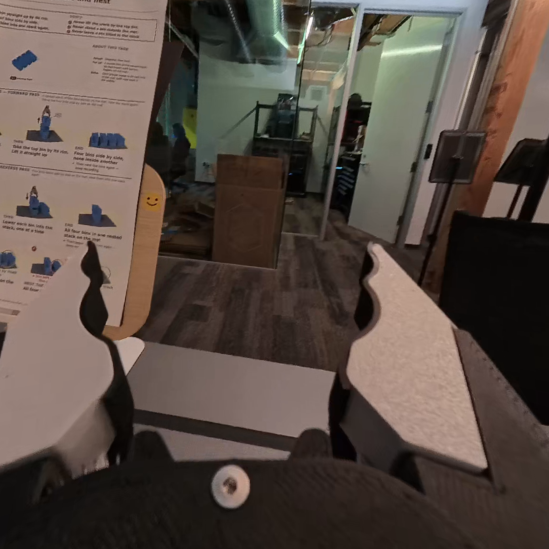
range to pixel (131, 303) (centimetres): 40
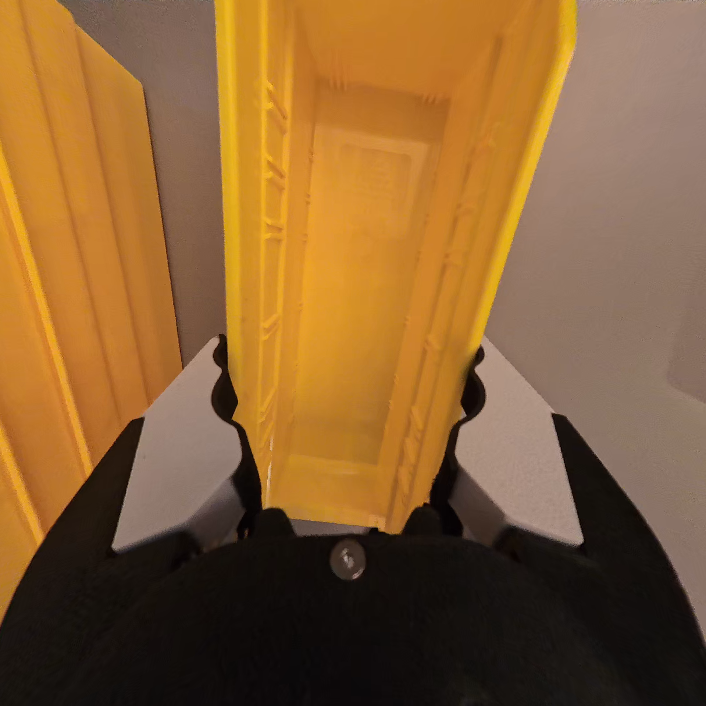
range to pixel (10, 306) (centimetres): 11
